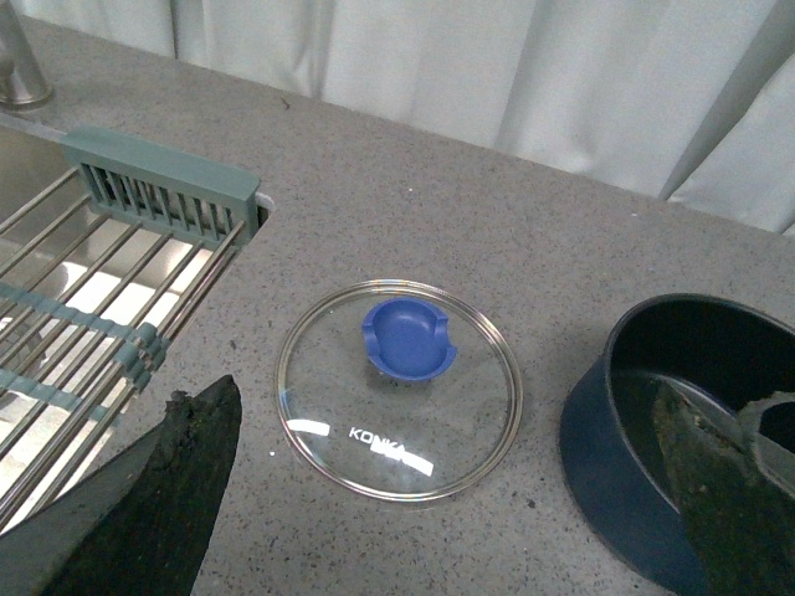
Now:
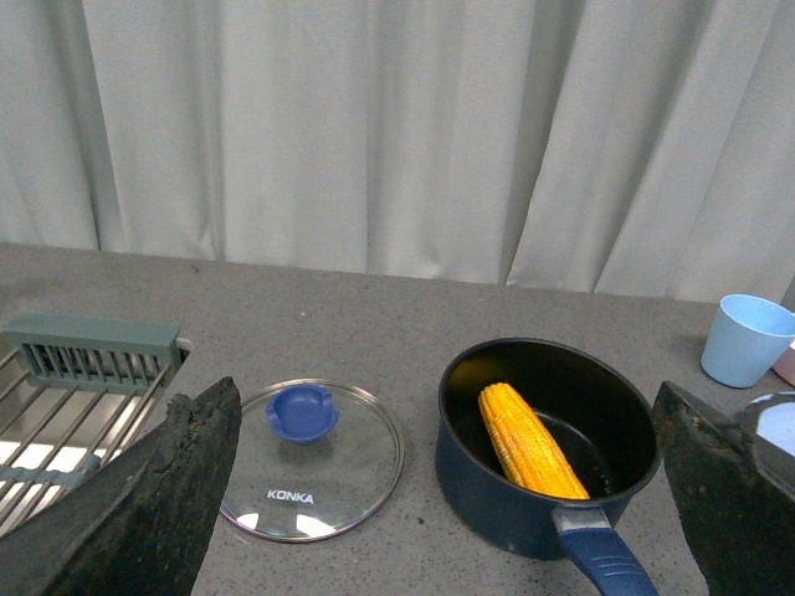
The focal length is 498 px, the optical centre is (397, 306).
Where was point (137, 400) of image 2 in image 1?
[207, 254]
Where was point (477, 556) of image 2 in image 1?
[597, 569]
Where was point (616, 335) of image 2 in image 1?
out of view
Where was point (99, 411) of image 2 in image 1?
[166, 255]
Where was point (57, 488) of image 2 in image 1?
[112, 341]
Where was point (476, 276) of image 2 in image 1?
[633, 181]
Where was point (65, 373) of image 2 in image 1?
[127, 205]
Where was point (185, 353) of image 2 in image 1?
[264, 213]
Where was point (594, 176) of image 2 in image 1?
out of view
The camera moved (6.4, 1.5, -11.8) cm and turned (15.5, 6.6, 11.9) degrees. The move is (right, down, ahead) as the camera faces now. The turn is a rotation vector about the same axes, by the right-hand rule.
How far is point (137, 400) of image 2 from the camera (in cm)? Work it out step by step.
Same point in image 1: (207, 254)
Lens distortion: small
With the camera's turn undone = (207, 254) rotated by (-15.5, -6.6, -11.9) degrees = (141, 440)
Shift in y = 440 - 400 = 40 px
Pixels from centre = 440 - 306 = 134 px
Depth = (focal length * move down - pixels from centre * move ahead) / shift = (498 * 1.5 - 134 * (-11.8)) / 40 = (747 - (-1581.2)) / 40 = 2328.2 / 40 = 58.2 cm
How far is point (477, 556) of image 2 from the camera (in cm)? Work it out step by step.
Same point in image 1: (597, 569)
Lens distortion: small
With the camera's turn undone = (597, 569) rotated by (-15.5, -6.6, -11.9) degrees = (635, 701)
Shift in x = 635 - 477 = 158 px
Pixels from centre = 635 - 397 = 238 px
Depth = (focal length * move right - pixels from centre * move ahead) / shift = (498 * 6.4 - 238 * (-11.8)) / 158 = (3187.2 - (-2808.4)) / 158 = 5995.6 / 158 = 37.9 cm
